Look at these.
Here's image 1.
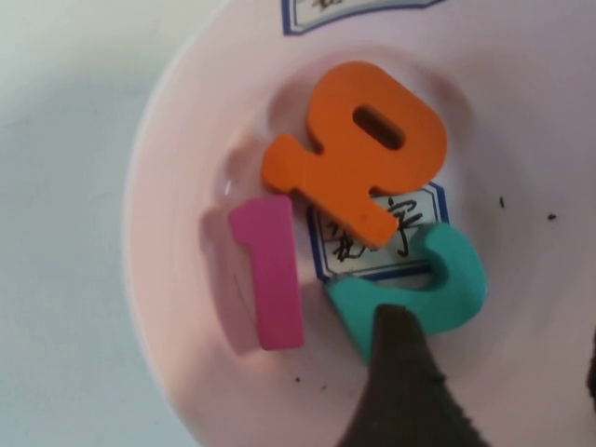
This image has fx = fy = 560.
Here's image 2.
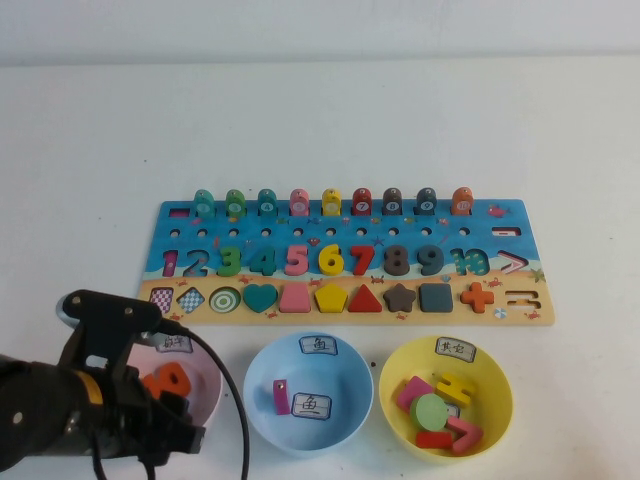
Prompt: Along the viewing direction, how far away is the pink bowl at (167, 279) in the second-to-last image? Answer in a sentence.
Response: The z-distance from the camera to the pink bowl at (167, 279) in the second-to-last image is 4.5 inches.

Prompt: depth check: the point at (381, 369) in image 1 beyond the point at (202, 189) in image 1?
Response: no

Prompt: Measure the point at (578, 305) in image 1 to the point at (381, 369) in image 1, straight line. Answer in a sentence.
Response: The distance separating the point at (578, 305) in image 1 and the point at (381, 369) in image 1 is roughly 3.4 inches.

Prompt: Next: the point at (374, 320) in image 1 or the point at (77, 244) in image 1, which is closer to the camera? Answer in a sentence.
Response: Weighing the point at (374, 320) in image 1 against the point at (77, 244) in image 1 for camera distance, the nearer is the point at (374, 320) in image 1.

